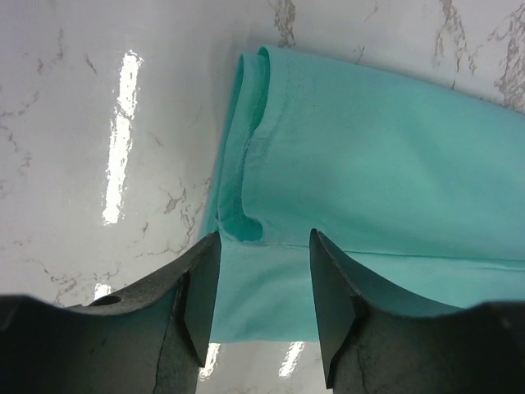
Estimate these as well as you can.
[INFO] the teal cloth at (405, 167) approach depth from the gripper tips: 7 cm
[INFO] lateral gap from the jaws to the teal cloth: right 10 cm
